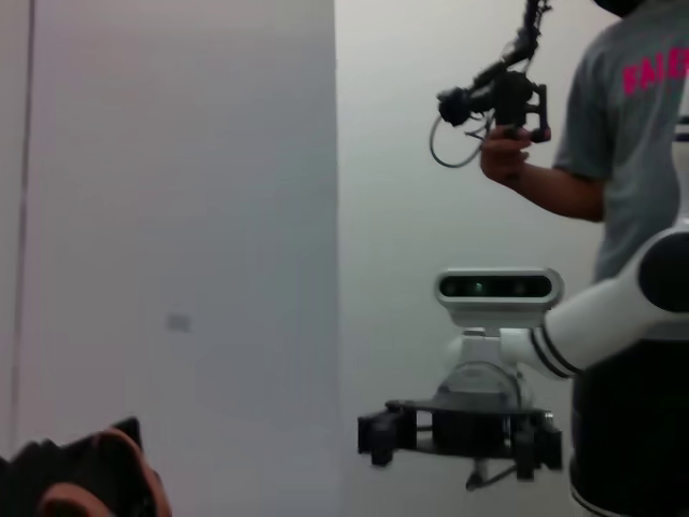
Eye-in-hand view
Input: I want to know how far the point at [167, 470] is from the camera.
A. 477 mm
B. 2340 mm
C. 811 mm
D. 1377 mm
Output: C. 811 mm
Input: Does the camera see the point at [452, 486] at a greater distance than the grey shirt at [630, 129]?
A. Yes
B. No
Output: A. Yes
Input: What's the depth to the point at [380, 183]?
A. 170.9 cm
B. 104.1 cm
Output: A. 170.9 cm
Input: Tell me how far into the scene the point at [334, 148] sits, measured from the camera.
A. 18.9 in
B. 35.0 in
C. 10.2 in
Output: B. 35.0 in
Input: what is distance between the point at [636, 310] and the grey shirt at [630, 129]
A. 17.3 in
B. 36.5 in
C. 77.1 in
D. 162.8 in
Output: A. 17.3 in
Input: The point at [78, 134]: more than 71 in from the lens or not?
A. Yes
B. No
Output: B. No
